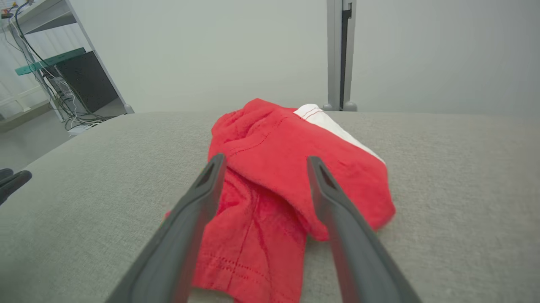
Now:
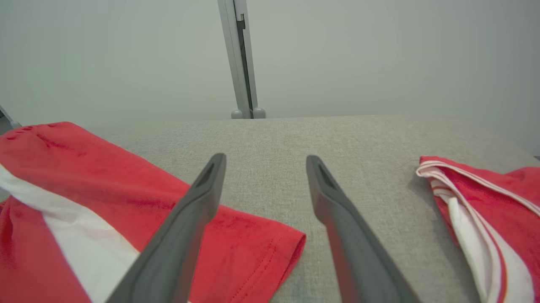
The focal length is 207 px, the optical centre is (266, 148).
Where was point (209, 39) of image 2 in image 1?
[310, 31]
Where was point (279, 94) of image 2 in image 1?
[376, 88]
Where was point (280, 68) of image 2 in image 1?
[383, 60]
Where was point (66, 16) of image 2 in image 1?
[183, 12]
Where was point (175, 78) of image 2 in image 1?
[270, 71]
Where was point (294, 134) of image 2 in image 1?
[429, 130]
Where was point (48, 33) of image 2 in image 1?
[165, 29]
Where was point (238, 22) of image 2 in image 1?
[344, 11]
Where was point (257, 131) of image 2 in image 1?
[382, 124]
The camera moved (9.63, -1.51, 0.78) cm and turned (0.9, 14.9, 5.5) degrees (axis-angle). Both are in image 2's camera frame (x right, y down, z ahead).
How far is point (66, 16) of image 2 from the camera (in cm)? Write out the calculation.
Match in image 1: (183, 12)
Lens distortion: too large to triangulate
Depth ≈ 53.2 cm
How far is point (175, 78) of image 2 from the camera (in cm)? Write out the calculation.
Match in image 1: (270, 71)
Lens distortion: small
With the camera's turn undone = (270, 71) rotated by (-0.9, -14.9, -5.5) degrees = (208, 75)
Disparity in x = 208 - 175 = 33 px
Pixels from centre = 208 - 266 = -58 px
Depth = (focal length * move right - pixels from centre * move ahead) / disparity = (207 * 9.63 - (-58) * 0.78) / 33 = (1993.41 - (-45.24)) / 33 = 2038.65 / 33 = 61.8 cm
